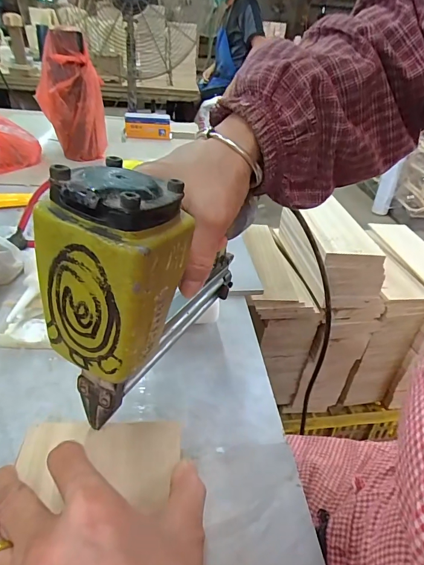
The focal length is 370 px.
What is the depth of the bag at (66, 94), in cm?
83.6
